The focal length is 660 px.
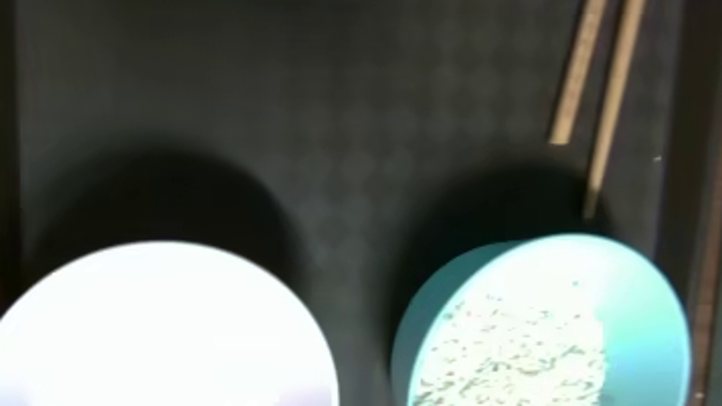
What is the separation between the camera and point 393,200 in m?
0.27

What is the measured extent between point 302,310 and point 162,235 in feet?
0.22

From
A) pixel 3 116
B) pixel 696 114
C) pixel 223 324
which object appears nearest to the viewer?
pixel 3 116

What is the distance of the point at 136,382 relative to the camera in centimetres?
24.2

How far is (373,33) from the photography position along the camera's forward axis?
0.26m

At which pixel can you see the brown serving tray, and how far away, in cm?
(338, 108), 25.9 cm

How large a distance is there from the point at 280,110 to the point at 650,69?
165 mm

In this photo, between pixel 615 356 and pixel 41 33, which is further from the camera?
pixel 615 356

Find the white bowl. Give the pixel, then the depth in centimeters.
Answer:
(154,398), 24.5 centimeters

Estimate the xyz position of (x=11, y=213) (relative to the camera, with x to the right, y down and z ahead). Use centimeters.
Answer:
(-12.6, 0.3, 22.3)

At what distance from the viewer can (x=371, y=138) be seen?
26.5 centimetres

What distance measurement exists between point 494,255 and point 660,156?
0.369ft

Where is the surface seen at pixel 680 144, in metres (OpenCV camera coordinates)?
(0.141, -0.026, 0.314)

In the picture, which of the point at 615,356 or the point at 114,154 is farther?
the point at 615,356

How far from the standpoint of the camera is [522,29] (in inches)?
11.10

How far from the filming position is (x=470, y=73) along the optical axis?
27.6 cm

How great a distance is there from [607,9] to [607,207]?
8.4 centimetres

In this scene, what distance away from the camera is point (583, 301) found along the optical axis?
285 mm

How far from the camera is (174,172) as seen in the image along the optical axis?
9.49 inches
